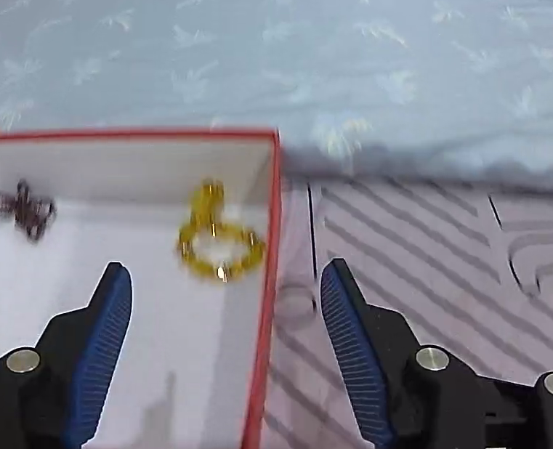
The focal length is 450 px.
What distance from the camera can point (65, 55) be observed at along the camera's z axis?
374mm

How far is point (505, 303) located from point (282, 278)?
13.5 cm

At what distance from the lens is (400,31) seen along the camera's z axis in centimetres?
37.9

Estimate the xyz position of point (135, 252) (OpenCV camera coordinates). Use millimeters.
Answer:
(-89, 19, 277)

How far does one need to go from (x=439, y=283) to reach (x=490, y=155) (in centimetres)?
9.7

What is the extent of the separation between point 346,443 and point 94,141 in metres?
0.225

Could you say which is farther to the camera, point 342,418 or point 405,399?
point 342,418

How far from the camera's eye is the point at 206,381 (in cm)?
22.3

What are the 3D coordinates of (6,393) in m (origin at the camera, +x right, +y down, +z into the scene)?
(-0.046, 0.032, 0.065)

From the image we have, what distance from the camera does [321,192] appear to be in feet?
0.991

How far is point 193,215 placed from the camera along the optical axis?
0.282 meters

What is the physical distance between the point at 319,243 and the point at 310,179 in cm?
5.4

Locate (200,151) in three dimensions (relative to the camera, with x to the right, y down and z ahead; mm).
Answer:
(-45, -43, 262)

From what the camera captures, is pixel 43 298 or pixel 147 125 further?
pixel 147 125

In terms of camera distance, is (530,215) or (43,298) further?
(530,215)

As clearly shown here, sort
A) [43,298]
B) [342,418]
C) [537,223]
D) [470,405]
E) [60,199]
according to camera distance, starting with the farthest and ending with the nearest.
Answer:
[60,199] → [537,223] → [43,298] → [342,418] → [470,405]

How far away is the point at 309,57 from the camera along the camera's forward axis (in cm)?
35.2

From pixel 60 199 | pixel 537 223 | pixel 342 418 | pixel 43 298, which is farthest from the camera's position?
pixel 60 199

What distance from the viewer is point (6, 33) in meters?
0.421

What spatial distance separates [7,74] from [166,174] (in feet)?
0.764

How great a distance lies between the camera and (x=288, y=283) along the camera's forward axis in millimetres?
259

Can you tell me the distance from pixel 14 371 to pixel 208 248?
203 mm

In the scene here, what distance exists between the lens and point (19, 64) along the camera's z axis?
0.371 metres
